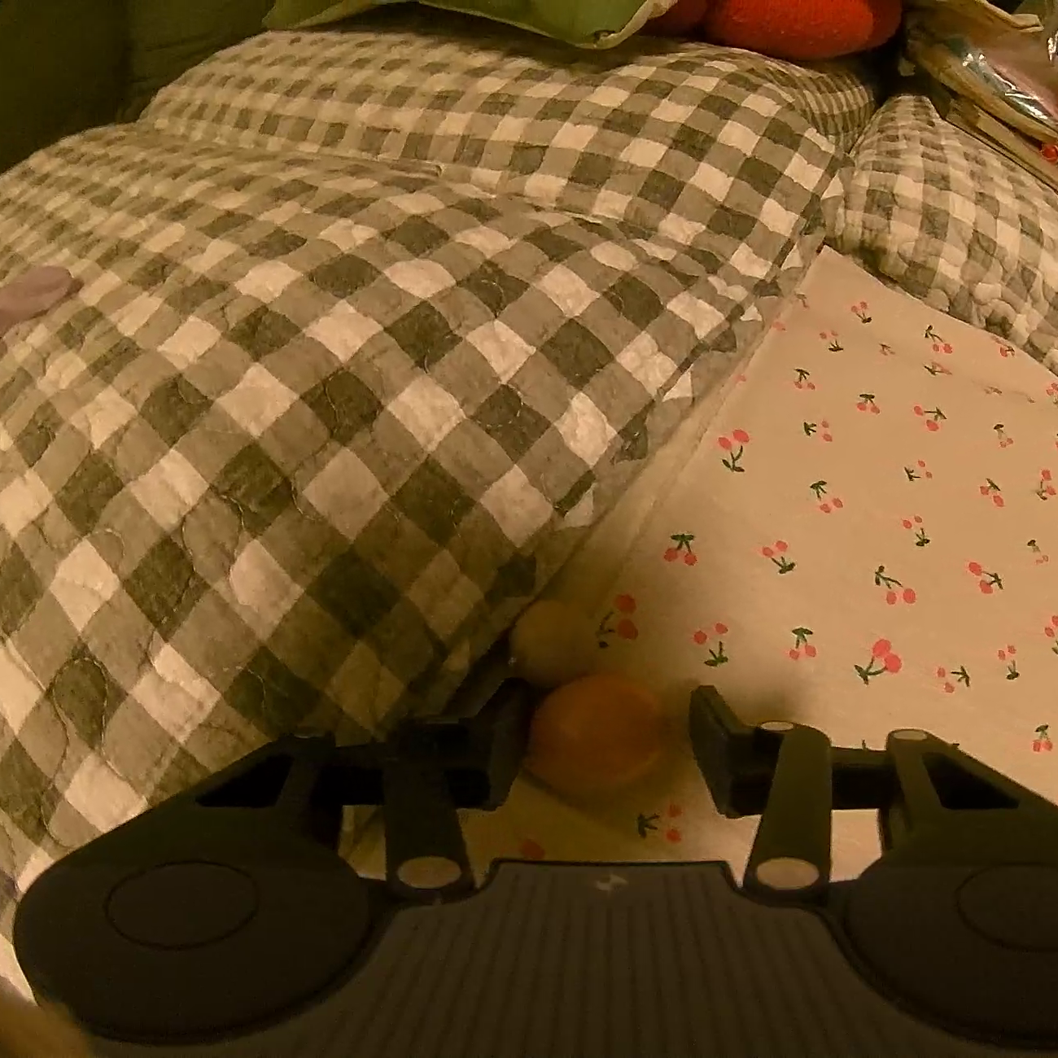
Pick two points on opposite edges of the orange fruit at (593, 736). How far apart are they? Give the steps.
True span ≈ 2.8 cm
Endpoints: (574, 681), (613, 790)
Span in pixels = sqrt((613 - 574)^2 + (790 - 681)^2) = 116 px
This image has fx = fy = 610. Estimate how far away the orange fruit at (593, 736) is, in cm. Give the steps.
Distance from the camera = focal length * true span / span in pixels = 610 * 2.8 / 116 = 14.7 cm
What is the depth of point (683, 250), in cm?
21.7
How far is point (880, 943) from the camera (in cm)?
4.6
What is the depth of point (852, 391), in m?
0.240
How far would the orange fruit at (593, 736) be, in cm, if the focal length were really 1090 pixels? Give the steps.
Distance from the camera = focal length * true span / span in pixels = 1090 * 2.8 / 116 = 26.3 cm
